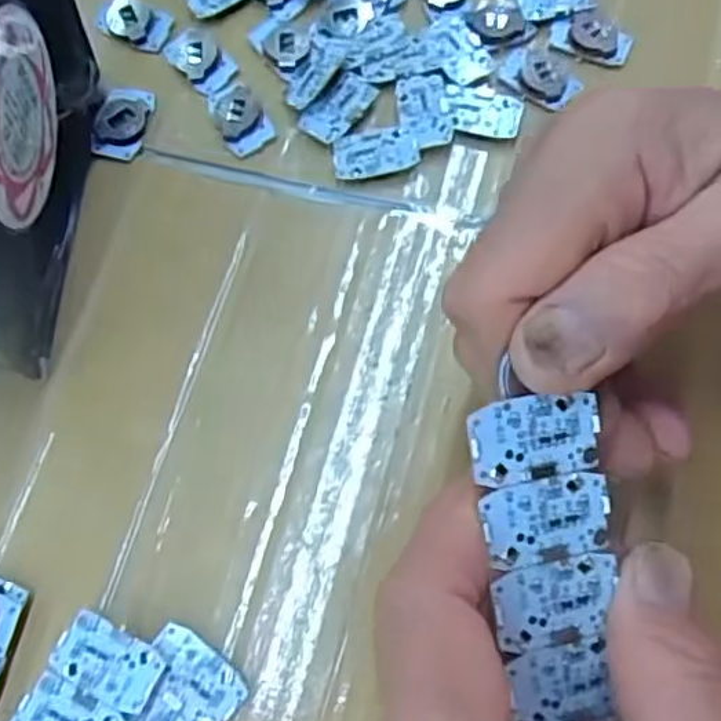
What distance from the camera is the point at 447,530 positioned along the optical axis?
0.163 metres

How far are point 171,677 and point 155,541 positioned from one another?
3.9 centimetres

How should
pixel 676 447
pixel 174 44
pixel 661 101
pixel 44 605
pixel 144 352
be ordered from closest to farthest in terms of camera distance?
pixel 661 101
pixel 676 447
pixel 44 605
pixel 144 352
pixel 174 44

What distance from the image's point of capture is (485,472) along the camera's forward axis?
0.542 ft

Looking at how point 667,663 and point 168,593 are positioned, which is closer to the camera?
point 667,663

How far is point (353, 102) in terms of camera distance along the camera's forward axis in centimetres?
28.3

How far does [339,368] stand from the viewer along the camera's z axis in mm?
255

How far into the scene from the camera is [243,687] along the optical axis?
0.720 feet

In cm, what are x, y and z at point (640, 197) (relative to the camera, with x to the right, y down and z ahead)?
(6.1, -3.6, 17.1)

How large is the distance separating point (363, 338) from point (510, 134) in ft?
0.302

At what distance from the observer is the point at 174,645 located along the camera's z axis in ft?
0.721

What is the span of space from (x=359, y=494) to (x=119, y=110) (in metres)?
0.164

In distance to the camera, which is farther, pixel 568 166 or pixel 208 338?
pixel 208 338

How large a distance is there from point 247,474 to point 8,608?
7.7 cm

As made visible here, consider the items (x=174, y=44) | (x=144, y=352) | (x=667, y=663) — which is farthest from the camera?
(x=174, y=44)

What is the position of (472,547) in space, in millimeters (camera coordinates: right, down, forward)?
(23, 38, 159)

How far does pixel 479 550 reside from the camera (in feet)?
0.521

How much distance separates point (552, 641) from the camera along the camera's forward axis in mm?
170

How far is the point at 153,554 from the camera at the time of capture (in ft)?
0.767

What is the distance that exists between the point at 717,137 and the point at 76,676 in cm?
21.0

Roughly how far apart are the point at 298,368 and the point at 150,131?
106 mm

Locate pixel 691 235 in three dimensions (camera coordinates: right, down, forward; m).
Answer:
(0.069, -0.026, 0.164)

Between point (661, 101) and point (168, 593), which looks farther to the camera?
point (168, 593)
